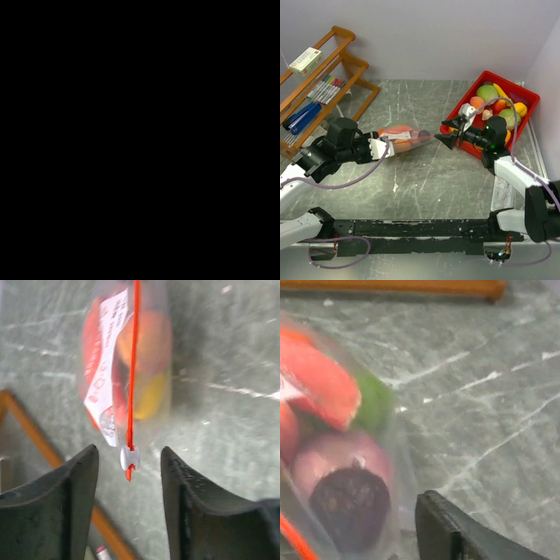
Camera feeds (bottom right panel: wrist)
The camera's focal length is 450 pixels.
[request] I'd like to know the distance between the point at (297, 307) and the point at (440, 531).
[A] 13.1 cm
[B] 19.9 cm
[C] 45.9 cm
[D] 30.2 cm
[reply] C
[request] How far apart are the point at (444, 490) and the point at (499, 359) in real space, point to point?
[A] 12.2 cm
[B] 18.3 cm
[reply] B
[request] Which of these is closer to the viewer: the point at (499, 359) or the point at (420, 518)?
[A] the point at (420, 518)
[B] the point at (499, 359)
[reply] A
